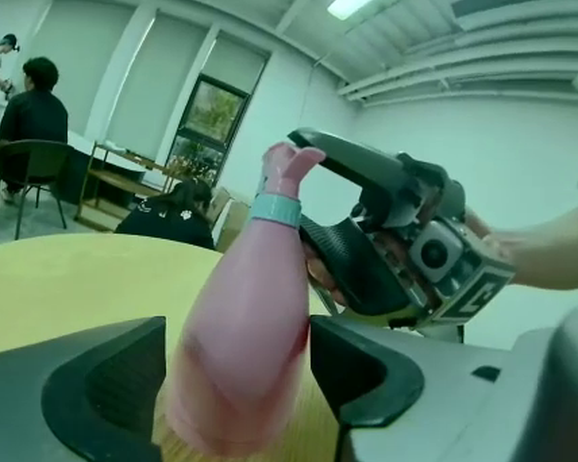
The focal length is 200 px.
Question: Which is the far one, the spot at [70, 308] or the spot at [96, 137]?
Answer: The spot at [96, 137]

Question: Let me know the depth of the spot at [245, 129]. [feet]
Answer: Approx. 7.4 ft

Question: What's the z-distance of the spot at [77, 100] from the camera? [feet]
Answer: Approx. 4.3 ft

Question: which one is more distant the spot at [77, 127] or the spot at [115, 288]
Answer: The spot at [77, 127]

Question: Please tell me the depth of the spot at [107, 193] as seen from the camera. [feet]
Answer: Approx. 4.5 ft

Question: how far away is the spot at [107, 193] from the spot at [115, 288]
[feet]
Answer: Approx. 6.3 ft

